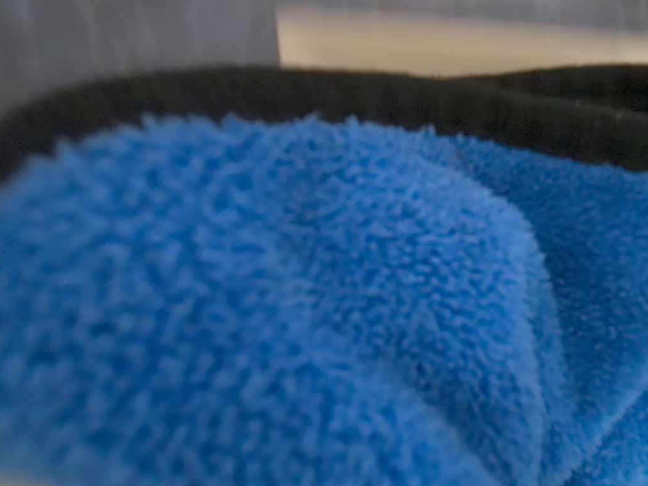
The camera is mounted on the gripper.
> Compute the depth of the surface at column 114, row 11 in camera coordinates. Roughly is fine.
0.11 m
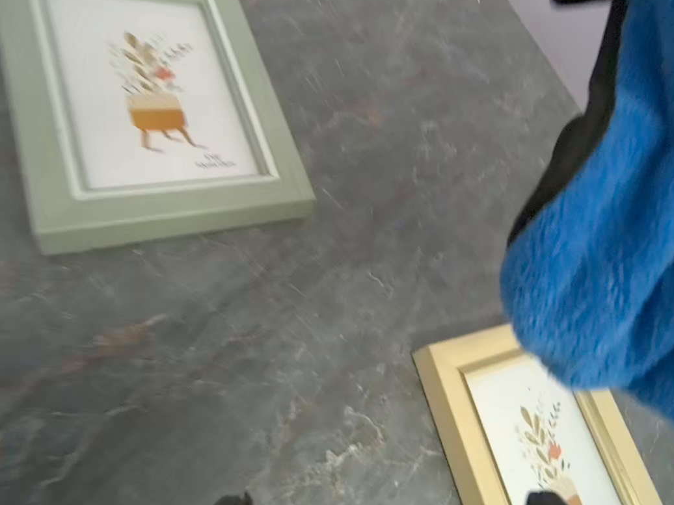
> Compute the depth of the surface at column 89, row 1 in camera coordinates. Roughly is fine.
0.31 m
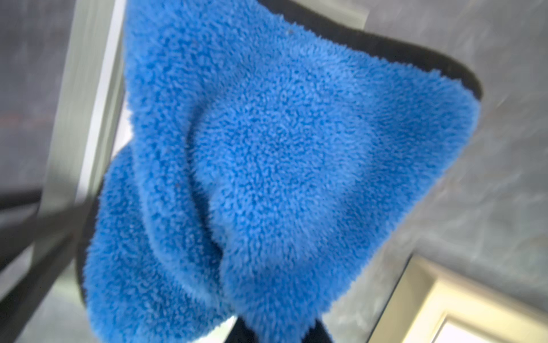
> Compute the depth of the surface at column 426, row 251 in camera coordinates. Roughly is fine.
0.13 m
